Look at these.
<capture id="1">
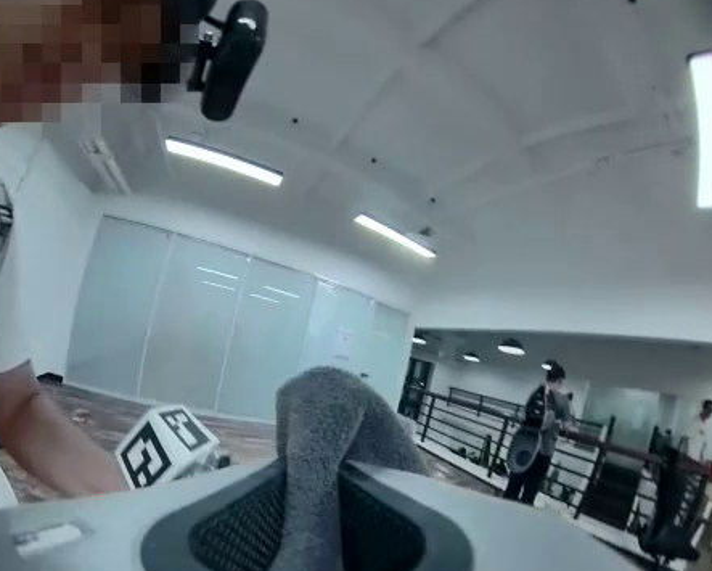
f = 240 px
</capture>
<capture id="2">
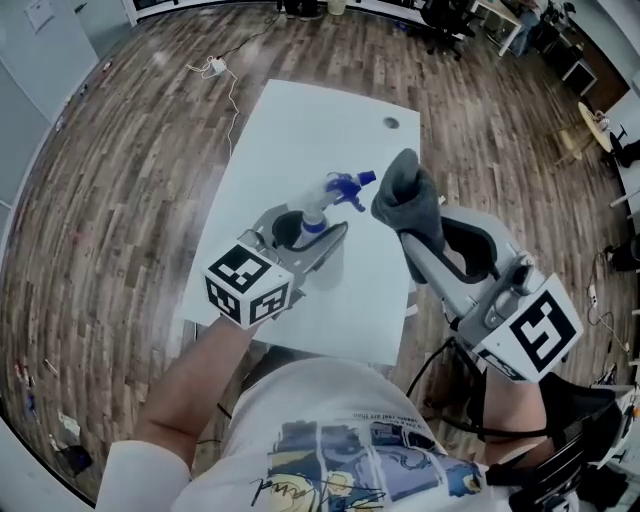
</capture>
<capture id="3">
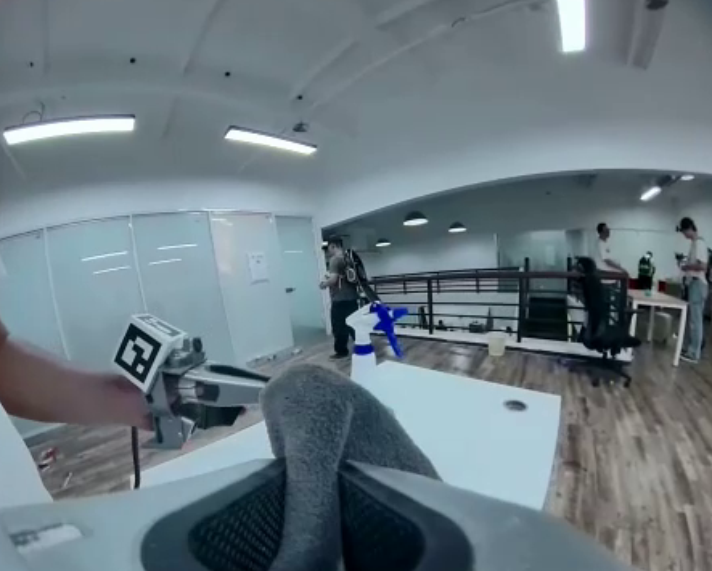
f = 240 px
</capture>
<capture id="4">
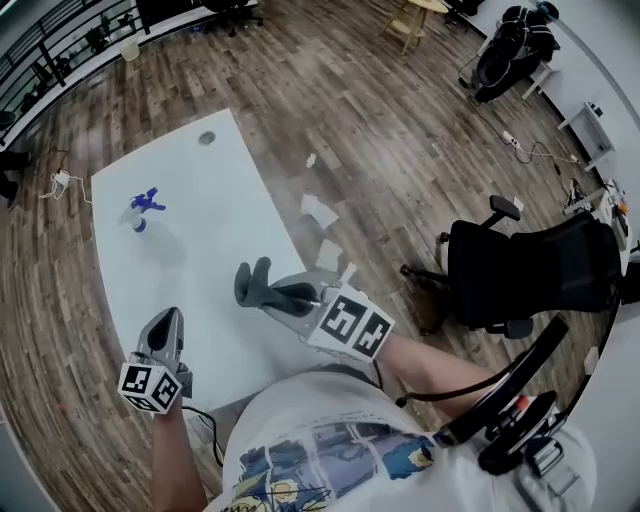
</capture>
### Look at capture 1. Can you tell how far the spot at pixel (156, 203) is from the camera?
About 8.6 ft.

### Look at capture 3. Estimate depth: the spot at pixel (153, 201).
About 8.2 ft.

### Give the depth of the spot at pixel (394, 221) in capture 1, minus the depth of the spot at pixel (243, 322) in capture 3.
2.1 ft.

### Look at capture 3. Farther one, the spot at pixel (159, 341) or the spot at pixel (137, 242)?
The spot at pixel (137, 242).

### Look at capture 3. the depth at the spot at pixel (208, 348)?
About 9.5 ft.

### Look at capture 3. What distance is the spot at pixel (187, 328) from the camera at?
About 8.8 ft.

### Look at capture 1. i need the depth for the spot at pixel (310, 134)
About 9.1 ft.

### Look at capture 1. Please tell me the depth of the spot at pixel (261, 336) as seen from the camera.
About 10.3 ft.

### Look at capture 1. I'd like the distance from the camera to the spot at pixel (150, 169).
About 8.5 ft.

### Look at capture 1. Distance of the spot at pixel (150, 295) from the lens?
About 8.0 ft.

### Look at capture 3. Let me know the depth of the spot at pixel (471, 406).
About 1.9 ft.

